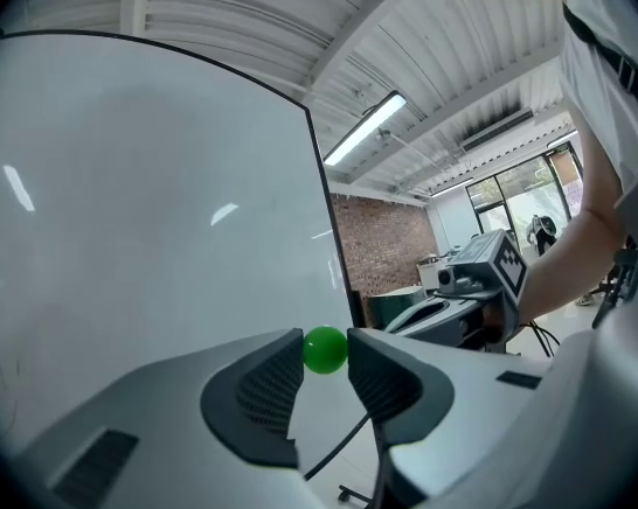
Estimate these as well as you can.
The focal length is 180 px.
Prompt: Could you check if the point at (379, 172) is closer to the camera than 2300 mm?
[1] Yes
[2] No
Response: [2] No

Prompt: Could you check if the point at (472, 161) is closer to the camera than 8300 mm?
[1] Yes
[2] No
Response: [1] Yes

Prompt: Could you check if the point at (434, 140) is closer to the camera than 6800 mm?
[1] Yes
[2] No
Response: [1] Yes

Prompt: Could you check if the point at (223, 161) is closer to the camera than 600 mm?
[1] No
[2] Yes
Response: [2] Yes

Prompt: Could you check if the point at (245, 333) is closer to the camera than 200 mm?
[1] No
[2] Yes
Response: [1] No

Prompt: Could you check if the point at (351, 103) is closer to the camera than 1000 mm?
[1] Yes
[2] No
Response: [2] No

